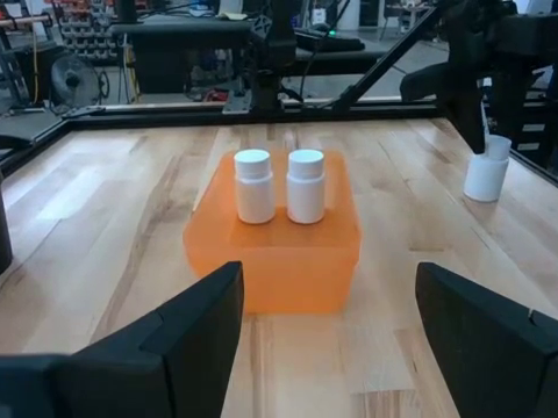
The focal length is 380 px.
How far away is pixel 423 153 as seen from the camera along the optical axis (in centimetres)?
58.2

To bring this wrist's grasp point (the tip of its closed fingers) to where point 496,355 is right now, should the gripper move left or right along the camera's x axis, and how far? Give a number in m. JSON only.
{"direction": "right", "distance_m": 0.025}

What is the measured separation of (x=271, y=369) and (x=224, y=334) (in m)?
0.186

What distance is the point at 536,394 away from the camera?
58mm

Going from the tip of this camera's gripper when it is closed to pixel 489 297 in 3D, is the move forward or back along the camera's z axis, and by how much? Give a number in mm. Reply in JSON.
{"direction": "back", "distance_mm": 31}

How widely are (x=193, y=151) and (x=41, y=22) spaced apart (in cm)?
361.0

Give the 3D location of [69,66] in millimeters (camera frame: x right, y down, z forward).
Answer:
(-1810, -1231, 3333)

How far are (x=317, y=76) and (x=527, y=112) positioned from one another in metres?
0.471

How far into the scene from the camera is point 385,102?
2.547 feet

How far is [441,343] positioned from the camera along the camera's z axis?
0.291 ft

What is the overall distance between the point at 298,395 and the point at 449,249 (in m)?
0.219

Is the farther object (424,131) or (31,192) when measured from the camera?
(424,131)

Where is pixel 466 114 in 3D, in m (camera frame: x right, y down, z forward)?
(0.201, -0.101, 0.392)

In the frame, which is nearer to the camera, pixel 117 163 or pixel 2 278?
pixel 2 278

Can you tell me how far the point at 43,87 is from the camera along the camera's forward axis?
3392mm

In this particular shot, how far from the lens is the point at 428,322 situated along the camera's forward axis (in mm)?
95

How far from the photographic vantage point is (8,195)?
0.498 meters

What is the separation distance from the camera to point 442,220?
41.2cm

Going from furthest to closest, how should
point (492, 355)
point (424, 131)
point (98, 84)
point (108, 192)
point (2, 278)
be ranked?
point (98, 84), point (424, 131), point (108, 192), point (2, 278), point (492, 355)

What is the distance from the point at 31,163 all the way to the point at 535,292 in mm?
675

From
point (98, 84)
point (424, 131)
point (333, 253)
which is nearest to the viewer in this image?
point (333, 253)

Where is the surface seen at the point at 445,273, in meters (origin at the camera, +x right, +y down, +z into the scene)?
(0.043, 0.016, 0.094)

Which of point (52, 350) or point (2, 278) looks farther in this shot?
point (2, 278)

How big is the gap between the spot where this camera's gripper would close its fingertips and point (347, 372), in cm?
16.9

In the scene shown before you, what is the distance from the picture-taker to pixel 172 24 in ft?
2.967

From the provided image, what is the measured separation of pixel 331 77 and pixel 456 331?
3.118 ft

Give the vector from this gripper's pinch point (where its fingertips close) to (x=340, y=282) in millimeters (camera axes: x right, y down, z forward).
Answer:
(29, 34, 164)
